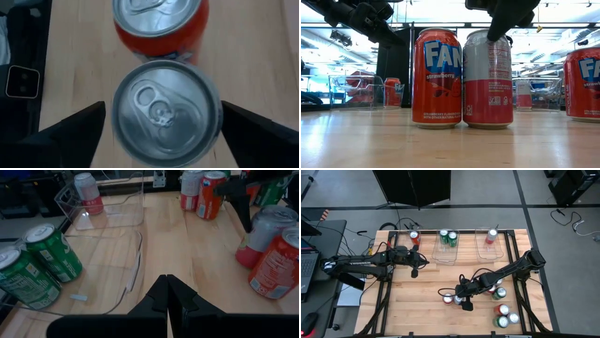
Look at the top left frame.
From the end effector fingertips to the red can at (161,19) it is 5.6 centimeters.
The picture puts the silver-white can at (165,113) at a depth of 7.9 centimeters.
